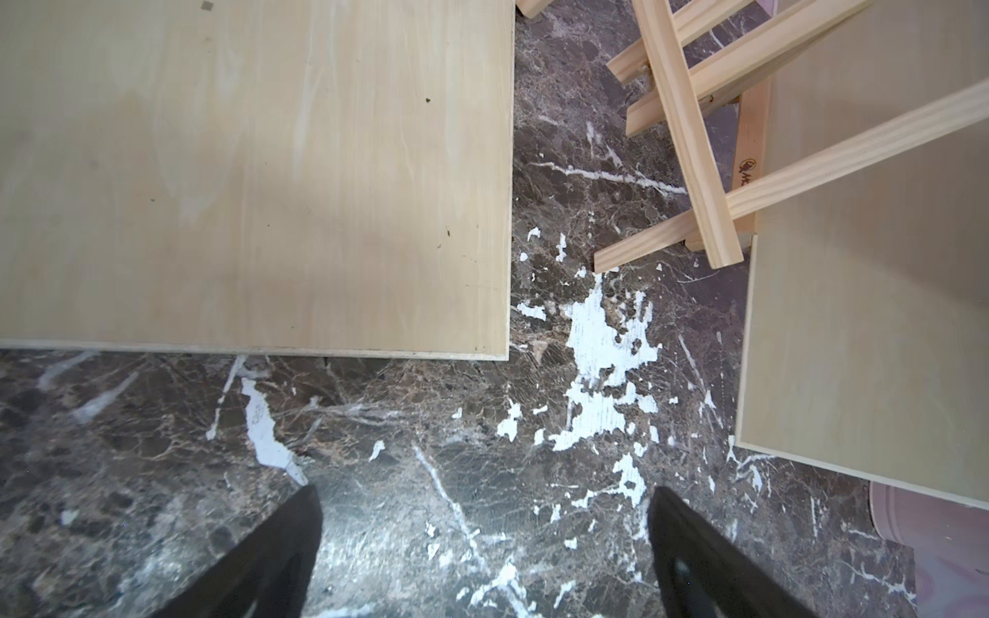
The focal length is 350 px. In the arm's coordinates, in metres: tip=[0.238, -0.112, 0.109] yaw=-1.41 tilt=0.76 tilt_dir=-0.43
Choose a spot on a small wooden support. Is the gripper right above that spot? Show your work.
Small wooden support: pixel (894, 142)
Spot straight below the gripper: (394, 434)
Gap right in the picture ≈ 0.186 m
Gap up in the picture ≈ 0.128 m
Picture right, in the arm's axes = (cos(yaw), sin(yaw)) = (cos(-1.41), sin(-1.41)) = (0.160, -0.987)
Picture up, in the arm's axes = (-sin(yaw), cos(yaw)) = (0.987, 0.160)
Move = gap right × picture right + gap up × picture up = 0.186 × (0.160, -0.987) + 0.128 × (0.987, 0.160) = (0.156, -0.163) m
Target = tip + move = (0.238, -0.112) + (0.156, -0.163) = (0.394, -0.275) m
Distance to move = √(0.156² + (-0.163)²) = 0.226 m
Lined up (within 0.02 m)? 0.226 ≥ 0.02, so no
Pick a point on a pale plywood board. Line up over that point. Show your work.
Pale plywood board: pixel (245, 196)
Spot straight below the gripper: (394, 434)
Gap right in the picture ≈ -0.073 m
Gap up in the picture ≈ 0.107 m
Picture right, in the arm's axes = (cos(yaw), sin(yaw)) = (cos(-1.41), sin(-1.41)) = (0.160, -0.987)
Picture up, in the arm's axes = (-sin(yaw), cos(yaw)) = (0.987, 0.160)
Move = gap right × picture right + gap up × picture up = -0.073 × (0.160, -0.987) + 0.107 × (0.987, 0.160) = (0.094, 0.089) m
Target = tip + move = (0.238, -0.112) + (0.094, 0.089) = (0.332, -0.023) m
Distance to move = √(0.094² + 0.089²) = 0.129 m
Lined up to begin with (within 0.02 m)? 0.129 ≥ 0.02, so no
